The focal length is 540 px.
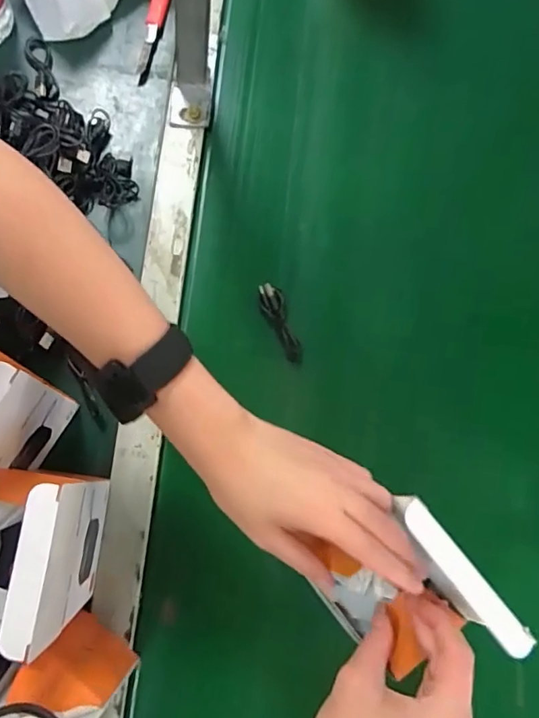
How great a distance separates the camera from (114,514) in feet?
1.467

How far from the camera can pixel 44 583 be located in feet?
0.922

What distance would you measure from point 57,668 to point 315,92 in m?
0.692

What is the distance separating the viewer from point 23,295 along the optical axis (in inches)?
11.27

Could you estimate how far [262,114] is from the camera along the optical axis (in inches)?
29.15

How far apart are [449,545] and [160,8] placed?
0.559 meters

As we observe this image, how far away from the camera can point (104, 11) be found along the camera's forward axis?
1.752 ft

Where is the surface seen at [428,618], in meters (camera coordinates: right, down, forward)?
(0.088, 0.157, 0.346)

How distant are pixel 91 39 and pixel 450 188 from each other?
1.503 feet

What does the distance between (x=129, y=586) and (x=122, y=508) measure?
64 millimetres

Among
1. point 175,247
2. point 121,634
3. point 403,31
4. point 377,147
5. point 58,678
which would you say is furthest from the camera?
point 377,147

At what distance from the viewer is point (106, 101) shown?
1.758 feet

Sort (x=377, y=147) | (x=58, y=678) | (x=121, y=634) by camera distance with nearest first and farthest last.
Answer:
(x=58, y=678), (x=121, y=634), (x=377, y=147)

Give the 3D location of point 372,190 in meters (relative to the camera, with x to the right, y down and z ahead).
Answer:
(0.122, -0.223, 0.758)

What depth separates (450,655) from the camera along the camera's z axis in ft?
1.045

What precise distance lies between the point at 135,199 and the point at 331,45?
0.338 metres

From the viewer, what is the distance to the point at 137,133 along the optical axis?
530 mm

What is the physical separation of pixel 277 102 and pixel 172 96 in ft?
0.733

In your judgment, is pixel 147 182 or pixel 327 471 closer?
pixel 327 471

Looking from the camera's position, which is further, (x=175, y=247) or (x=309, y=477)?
(x=175, y=247)

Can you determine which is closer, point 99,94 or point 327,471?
point 327,471

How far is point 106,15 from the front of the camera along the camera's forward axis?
1.769 ft

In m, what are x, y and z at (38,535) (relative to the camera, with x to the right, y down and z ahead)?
(-0.133, 0.099, 0.281)
